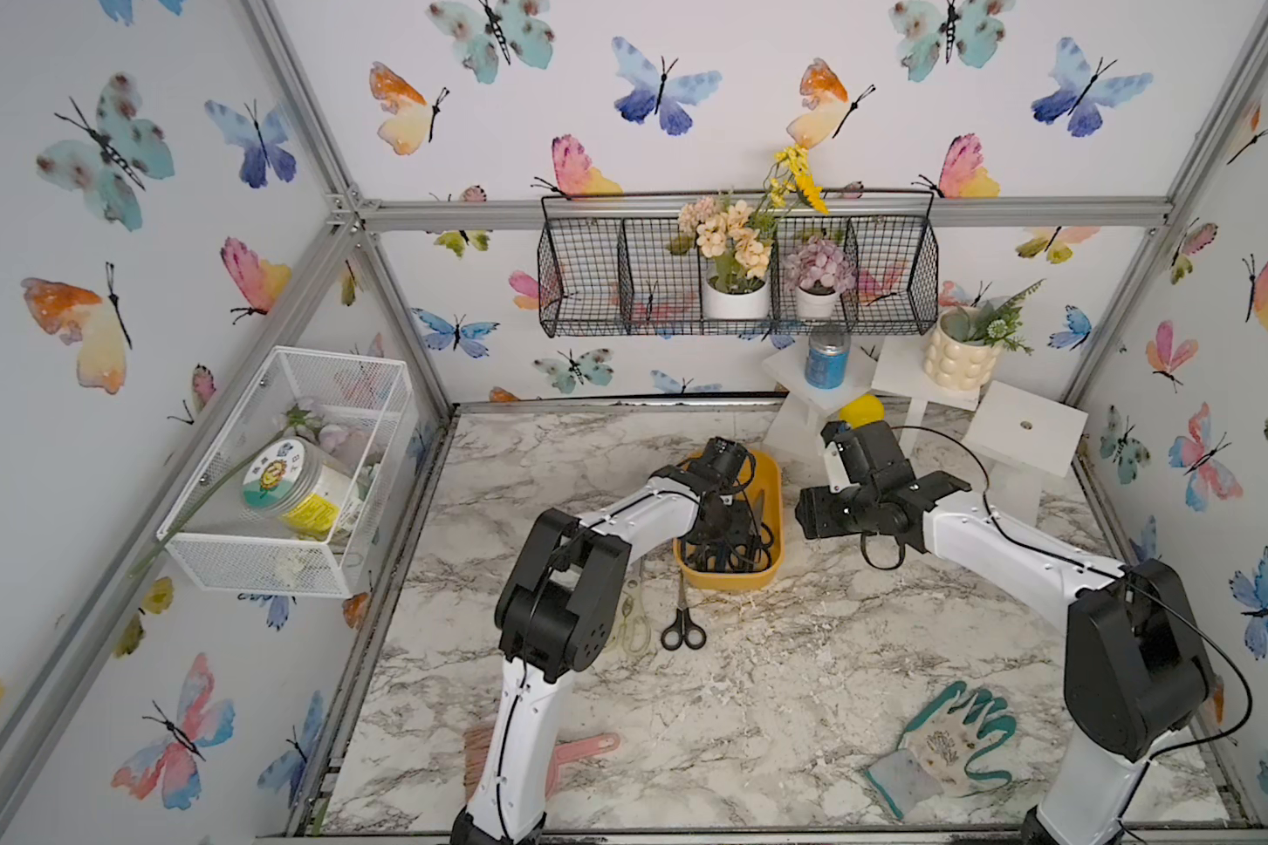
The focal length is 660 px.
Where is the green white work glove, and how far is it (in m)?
(935, 754), 0.828 m
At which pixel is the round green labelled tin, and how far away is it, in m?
(307, 487), 0.645 m
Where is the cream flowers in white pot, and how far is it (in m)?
(734, 243), 0.822 m
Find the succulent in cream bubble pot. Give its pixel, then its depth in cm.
(965, 344), 87.5 cm
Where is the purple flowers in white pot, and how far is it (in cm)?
(818, 270), 89.6 cm
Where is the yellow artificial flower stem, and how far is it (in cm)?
(793, 173), 83.3 cm
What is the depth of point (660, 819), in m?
0.800
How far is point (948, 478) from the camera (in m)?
0.687
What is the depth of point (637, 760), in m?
0.843
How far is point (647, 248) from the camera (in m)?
0.982
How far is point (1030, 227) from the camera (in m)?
1.013
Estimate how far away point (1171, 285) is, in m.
0.992
